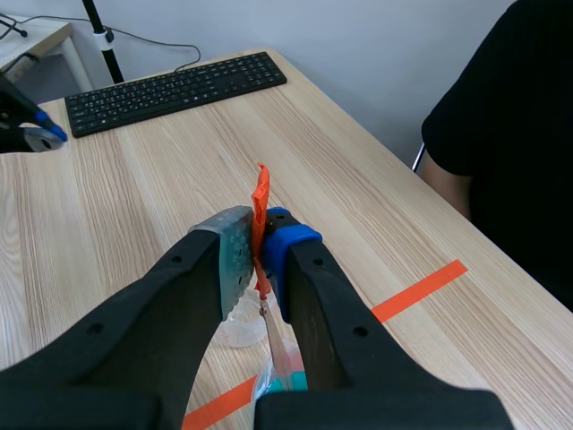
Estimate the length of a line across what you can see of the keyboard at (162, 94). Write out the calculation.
Physical size ≈ 41.7 cm
Opposite edges: (69, 118), (276, 66)
Size in the image = √((276 − 69)² + (118 − 66)²) = 213 px
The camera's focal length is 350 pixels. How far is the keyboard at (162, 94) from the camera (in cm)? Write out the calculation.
Depth = focal length × physical size ÷ size in the image = 350 × 41.7 ÷ 213 = 68.5 cm
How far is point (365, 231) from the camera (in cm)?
50.1
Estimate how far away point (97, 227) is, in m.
0.50
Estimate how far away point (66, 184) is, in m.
0.55
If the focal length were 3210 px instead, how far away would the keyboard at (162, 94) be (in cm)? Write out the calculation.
Depth = focal length × physical size ÷ size in the image = 3210 × 41.7 ÷ 213 = 628.4 cm
